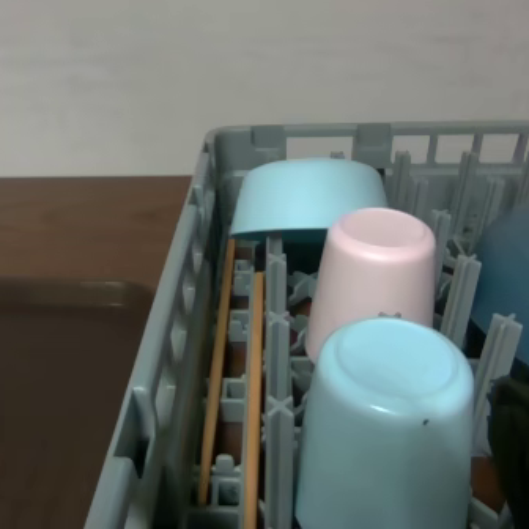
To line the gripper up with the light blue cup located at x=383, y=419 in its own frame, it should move 5.3 centimetres right and 5.6 centimetres down.
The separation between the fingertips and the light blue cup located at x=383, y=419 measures 10.0 centimetres.
